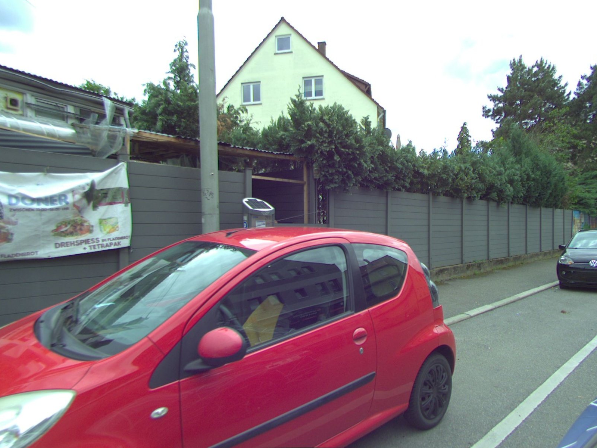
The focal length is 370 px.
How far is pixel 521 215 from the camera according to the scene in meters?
13.5

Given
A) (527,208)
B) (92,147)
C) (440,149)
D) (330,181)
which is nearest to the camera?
(92,147)

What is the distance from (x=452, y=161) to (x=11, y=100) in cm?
979

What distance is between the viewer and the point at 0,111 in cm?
548

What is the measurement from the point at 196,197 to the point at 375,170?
12.4 ft

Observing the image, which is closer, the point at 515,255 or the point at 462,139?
the point at 515,255

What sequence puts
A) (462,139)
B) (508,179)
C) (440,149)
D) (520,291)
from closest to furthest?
1. (520,291)
2. (440,149)
3. (508,179)
4. (462,139)

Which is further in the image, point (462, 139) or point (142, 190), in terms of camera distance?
point (462, 139)

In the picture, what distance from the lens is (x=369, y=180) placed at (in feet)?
24.5

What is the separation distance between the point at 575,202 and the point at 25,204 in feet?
73.3

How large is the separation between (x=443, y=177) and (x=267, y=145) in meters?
4.67

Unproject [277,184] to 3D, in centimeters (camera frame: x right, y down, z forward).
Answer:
(-41, -75, 730)

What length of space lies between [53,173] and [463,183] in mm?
9047

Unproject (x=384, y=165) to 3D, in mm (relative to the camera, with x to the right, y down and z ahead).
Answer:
(1812, -1170, 7720)

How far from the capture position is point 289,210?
23.2 ft

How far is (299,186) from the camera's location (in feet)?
22.7

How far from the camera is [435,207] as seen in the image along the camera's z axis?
934cm

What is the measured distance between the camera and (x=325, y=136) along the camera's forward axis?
6.11m

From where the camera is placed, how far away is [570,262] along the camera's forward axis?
8767 mm

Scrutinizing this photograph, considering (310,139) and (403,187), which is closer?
(310,139)

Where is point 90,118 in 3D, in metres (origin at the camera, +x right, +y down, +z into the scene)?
(-3.70, -1.81, 6.64)

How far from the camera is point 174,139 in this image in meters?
5.08

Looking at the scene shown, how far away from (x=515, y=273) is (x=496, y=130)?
54.3 ft
